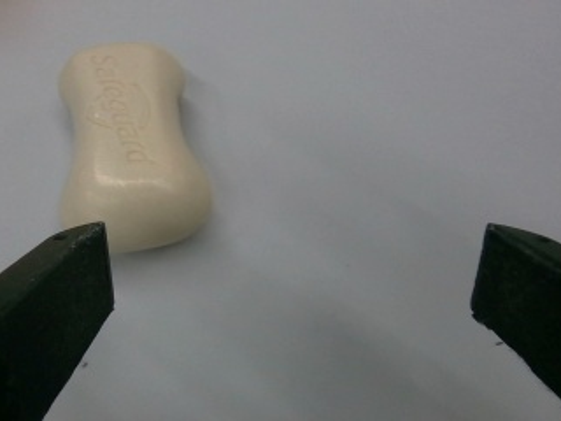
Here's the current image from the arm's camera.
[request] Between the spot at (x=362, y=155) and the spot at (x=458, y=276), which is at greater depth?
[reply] spot at (x=362, y=155)
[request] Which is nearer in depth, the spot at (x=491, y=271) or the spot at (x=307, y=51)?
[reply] spot at (x=491, y=271)
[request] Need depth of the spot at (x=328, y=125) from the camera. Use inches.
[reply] 7.2
